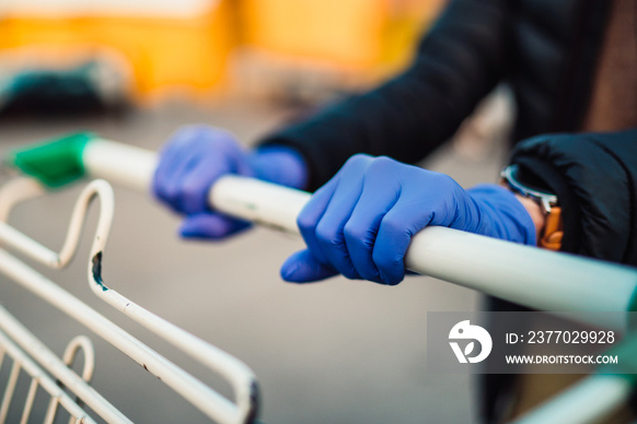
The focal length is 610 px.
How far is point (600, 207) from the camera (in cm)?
41.0
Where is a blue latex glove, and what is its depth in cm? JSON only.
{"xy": [392, 218], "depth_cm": 37.9}
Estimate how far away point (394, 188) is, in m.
0.400
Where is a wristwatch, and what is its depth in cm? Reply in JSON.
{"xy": [543, 202], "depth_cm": 43.0}
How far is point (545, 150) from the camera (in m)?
0.434
